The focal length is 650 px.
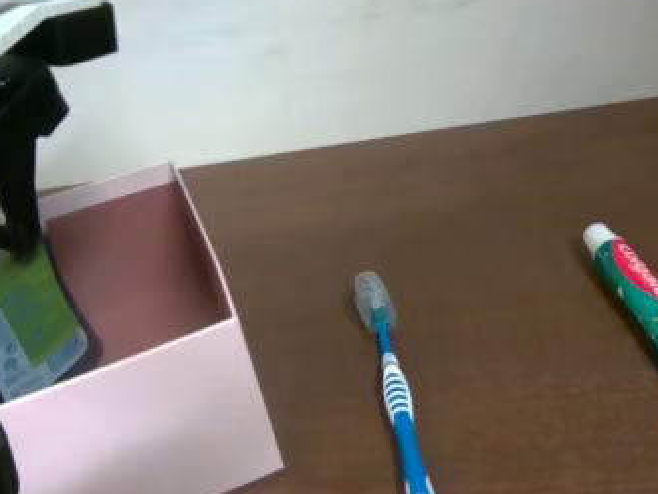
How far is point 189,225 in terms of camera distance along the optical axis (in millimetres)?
384

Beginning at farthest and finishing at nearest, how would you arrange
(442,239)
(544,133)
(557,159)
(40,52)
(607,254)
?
1. (544,133)
2. (557,159)
3. (442,239)
4. (607,254)
5. (40,52)

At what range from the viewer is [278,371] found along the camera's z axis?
0.36 metres

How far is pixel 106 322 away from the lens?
411 mm

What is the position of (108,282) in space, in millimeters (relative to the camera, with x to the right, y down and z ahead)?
(-136, 22, 396)

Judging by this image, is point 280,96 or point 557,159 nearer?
point 557,159

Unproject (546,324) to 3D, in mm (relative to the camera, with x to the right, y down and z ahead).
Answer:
(120, 42, 359)

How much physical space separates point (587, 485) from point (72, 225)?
31.4 centimetres

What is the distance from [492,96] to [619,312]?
0.966 feet

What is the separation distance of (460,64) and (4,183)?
1.365ft

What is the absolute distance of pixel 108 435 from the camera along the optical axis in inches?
10.12

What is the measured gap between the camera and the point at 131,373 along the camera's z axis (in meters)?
0.25

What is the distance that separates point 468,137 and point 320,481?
0.38 metres

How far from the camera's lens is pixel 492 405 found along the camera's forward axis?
318 mm

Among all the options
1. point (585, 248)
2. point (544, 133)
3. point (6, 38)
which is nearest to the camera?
point (6, 38)

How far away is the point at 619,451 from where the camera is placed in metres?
0.28

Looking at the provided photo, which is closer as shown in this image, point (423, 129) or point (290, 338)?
point (290, 338)

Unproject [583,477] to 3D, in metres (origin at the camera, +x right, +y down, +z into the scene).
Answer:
(0.107, 0.097, 0.275)

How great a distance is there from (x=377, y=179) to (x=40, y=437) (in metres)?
0.36

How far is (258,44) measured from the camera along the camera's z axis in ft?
1.88

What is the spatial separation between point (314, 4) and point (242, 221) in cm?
20.0

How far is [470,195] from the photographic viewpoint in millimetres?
495

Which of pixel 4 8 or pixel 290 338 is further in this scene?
pixel 290 338
